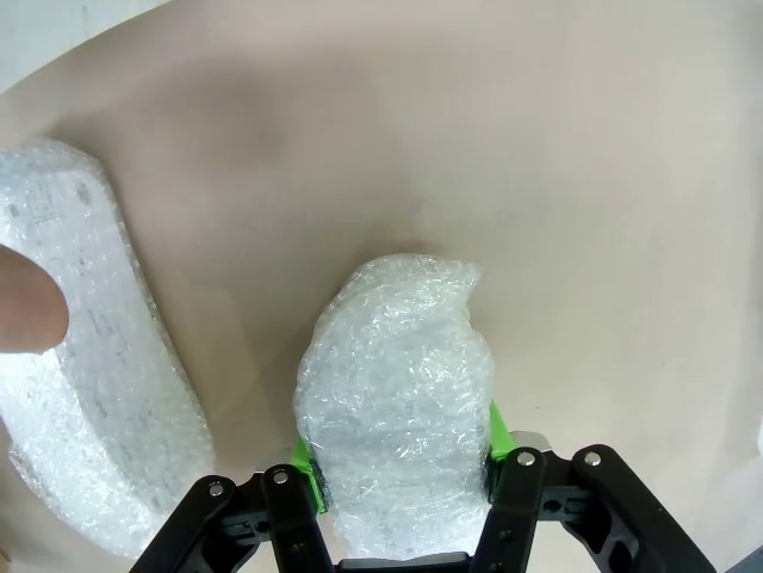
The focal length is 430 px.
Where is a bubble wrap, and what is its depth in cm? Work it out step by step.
Location: (394, 394)
Opposite edges: (294, 403), (487, 410)
Size in the image = √((487 - 294)² + (410 - 403)²) = 193 px
Actual size ≈ 5.1 cm
Distance from the camera = focal length × actual size / size in the image = 430 × 5.1 / 193 = 11.4 cm
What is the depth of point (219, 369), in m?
0.188
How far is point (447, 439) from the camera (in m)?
0.109
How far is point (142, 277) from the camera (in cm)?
16.7
